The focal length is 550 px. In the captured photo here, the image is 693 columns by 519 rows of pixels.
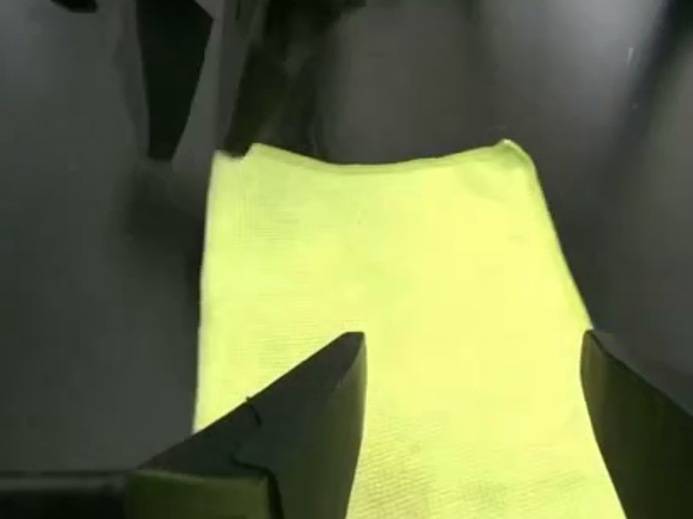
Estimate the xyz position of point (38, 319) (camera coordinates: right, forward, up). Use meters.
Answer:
(-0.114, 0.224, -0.023)

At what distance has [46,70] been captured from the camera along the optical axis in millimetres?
318

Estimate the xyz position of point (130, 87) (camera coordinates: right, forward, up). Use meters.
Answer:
(-0.074, 0.203, 0.060)

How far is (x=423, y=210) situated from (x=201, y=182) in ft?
0.342

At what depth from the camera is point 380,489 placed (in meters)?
0.182

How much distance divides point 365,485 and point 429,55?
0.853 feet

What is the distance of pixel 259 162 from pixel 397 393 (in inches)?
5.30

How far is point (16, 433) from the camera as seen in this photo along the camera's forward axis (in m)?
0.198

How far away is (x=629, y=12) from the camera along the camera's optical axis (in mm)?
384

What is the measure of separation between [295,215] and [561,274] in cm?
12.3

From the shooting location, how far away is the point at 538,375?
0.678 ft

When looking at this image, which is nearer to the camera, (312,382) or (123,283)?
(312,382)

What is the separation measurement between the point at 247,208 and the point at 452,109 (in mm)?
131

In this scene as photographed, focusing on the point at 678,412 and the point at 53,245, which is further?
the point at 53,245

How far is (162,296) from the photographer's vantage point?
231mm

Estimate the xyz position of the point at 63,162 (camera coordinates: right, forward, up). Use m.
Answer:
(-0.129, 0.276, 0.045)

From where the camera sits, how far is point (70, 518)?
0.126 feet

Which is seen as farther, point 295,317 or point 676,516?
point 295,317

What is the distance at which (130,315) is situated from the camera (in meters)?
0.225

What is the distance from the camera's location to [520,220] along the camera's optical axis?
0.256 metres

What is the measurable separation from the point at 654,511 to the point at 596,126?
273mm

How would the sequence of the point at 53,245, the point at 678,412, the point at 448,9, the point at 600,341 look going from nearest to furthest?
the point at 678,412 → the point at 600,341 → the point at 53,245 → the point at 448,9

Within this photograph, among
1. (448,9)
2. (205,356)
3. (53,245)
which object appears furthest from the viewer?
(448,9)
